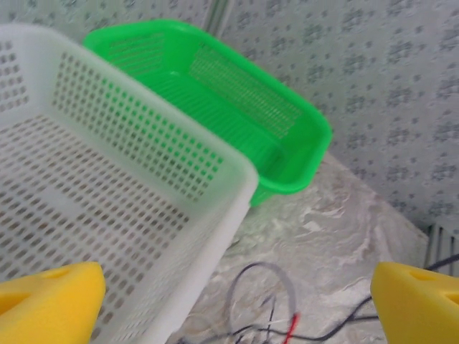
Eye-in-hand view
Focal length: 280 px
Aligning the TCP with the white basket at (113, 180) requires a shift to the left.
In the pointing direction, the distance still to close between the jaws and the white basket at (113, 180) is 0.251 metres.
